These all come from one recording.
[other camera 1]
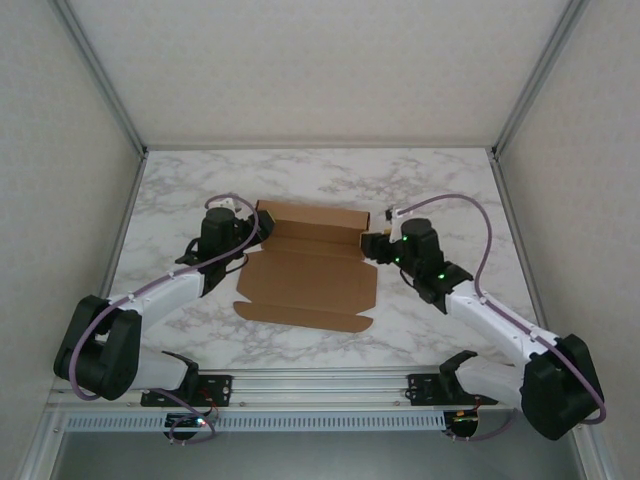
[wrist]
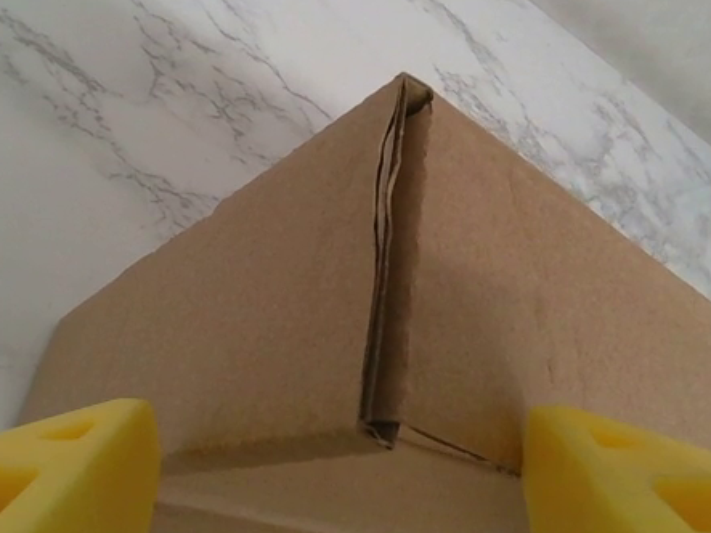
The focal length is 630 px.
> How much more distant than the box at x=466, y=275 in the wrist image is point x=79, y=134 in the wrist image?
5.3 in
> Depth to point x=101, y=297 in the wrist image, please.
6.9 in
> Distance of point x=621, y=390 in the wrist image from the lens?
4.3 in
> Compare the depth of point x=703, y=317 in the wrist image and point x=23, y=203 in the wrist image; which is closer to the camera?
point x=703, y=317 in the wrist image
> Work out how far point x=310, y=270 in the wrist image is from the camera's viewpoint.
3.7 in
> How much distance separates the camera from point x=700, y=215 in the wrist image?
24.4 in
